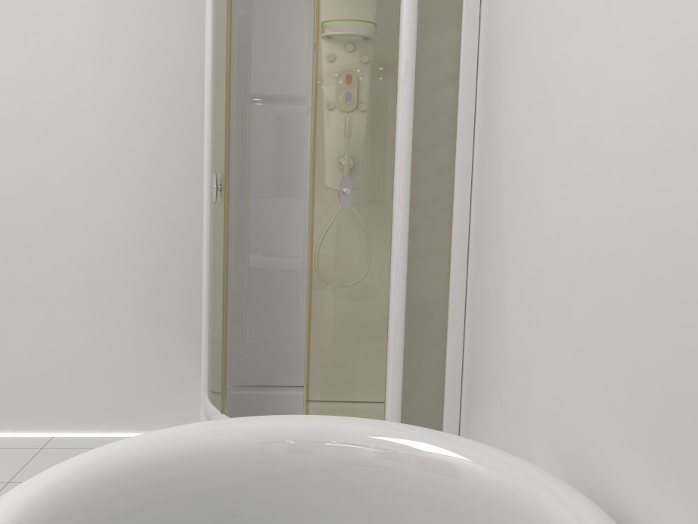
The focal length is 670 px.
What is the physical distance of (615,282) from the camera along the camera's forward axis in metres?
1.17

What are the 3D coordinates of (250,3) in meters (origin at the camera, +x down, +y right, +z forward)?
(-1.09, -0.42, 2.83)

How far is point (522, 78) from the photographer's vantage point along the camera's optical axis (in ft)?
5.51

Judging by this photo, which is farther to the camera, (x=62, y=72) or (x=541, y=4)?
(x=62, y=72)

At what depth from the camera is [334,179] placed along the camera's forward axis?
6.84 ft

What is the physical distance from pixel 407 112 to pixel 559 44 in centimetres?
66

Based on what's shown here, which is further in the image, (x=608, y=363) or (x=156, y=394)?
(x=156, y=394)

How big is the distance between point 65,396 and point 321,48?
6.37ft

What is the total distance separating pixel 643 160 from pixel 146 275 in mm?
2323

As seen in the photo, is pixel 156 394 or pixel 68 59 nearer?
pixel 68 59

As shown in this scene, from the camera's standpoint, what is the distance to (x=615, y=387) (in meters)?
1.16

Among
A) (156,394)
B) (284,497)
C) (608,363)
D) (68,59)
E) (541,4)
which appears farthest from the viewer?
(156,394)

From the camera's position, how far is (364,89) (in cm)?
205

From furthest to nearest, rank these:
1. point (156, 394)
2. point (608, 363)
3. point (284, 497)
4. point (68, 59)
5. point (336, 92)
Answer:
point (156, 394), point (68, 59), point (336, 92), point (284, 497), point (608, 363)

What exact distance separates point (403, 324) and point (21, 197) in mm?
1806

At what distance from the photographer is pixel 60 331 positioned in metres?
2.94

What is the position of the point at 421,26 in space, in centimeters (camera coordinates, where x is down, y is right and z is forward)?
(-72, 22, 204)

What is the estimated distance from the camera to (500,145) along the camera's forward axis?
1848 millimetres

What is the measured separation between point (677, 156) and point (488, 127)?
101cm

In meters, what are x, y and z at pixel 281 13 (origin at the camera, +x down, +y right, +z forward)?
(-1.06, -0.29, 2.85)

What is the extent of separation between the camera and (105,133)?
113 inches

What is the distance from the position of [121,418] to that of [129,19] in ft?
5.69

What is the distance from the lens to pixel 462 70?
2076 mm
